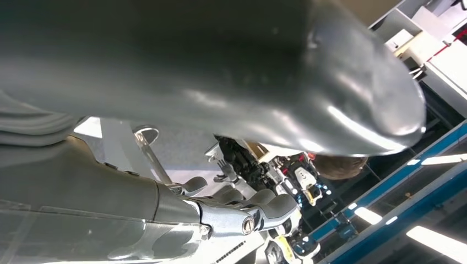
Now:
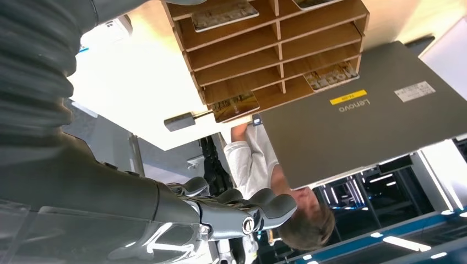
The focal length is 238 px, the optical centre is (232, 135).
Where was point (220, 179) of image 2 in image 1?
[240, 155]
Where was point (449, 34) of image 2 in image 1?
out of view
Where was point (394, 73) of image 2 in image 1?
out of view
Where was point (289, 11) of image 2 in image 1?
out of view
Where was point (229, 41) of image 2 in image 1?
out of view
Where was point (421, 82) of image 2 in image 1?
out of view
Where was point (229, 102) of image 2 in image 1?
out of view
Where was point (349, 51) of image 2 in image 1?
out of view
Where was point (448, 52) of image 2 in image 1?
out of view
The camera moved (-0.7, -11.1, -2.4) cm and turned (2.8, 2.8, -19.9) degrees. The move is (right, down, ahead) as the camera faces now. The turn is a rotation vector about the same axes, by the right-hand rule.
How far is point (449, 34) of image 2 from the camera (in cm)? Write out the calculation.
Match in image 1: out of view, so can't triangulate
Estimated depth ≈ 53.2 cm
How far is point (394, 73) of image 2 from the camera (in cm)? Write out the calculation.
Match in image 1: out of view, so can't triangulate
Estimated depth ≈ 46.1 cm
